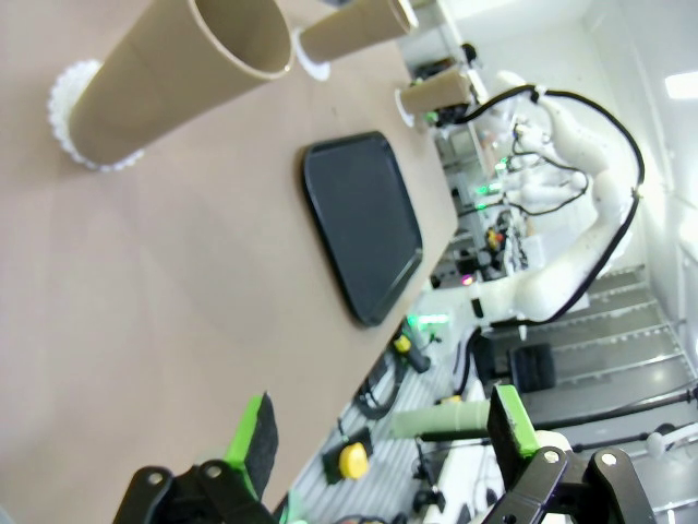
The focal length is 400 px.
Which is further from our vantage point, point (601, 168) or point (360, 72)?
point (601, 168)

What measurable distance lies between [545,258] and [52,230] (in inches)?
103.72

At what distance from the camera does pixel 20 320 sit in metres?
0.184

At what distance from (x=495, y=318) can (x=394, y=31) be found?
2.508 ft

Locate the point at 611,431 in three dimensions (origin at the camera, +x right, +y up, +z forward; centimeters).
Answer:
(238.9, -147.5, 284.9)

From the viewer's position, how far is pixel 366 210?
623 mm

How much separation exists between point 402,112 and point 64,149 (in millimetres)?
819

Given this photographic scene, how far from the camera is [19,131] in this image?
0.193 meters

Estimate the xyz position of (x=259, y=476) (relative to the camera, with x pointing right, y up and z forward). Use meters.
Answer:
(-0.025, -0.059, 0.101)

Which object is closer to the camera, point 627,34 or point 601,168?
point 601,168

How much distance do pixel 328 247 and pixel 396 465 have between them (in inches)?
23.58

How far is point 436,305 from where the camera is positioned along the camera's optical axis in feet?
3.524

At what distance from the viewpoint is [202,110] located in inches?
8.25

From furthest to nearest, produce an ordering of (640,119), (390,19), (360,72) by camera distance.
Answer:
(640,119) → (360,72) → (390,19)

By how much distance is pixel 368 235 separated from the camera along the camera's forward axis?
2.003ft

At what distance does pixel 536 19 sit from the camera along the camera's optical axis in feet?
11.763

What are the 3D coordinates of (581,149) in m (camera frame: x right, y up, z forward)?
(0.592, 0.302, 0.859)

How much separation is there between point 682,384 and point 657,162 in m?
2.283

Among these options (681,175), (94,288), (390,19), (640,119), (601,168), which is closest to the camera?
(94,288)

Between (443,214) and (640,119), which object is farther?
(640,119)

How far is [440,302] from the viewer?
3.513ft

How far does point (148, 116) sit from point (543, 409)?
410.1cm

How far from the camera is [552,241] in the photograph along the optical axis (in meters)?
2.492
